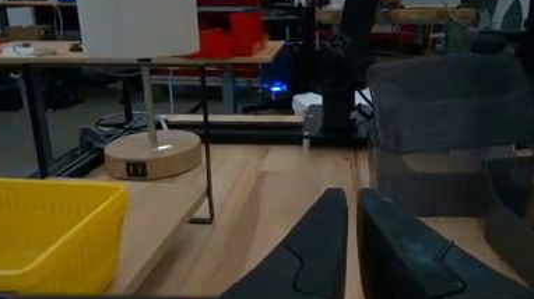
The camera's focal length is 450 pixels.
What planar nudge makes the fingers point straight at the yellow basket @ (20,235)? Go 9 inches to the left and 5 inches down.
What's the distance from my viewpoint to the yellow basket? Depth: 14 inches.
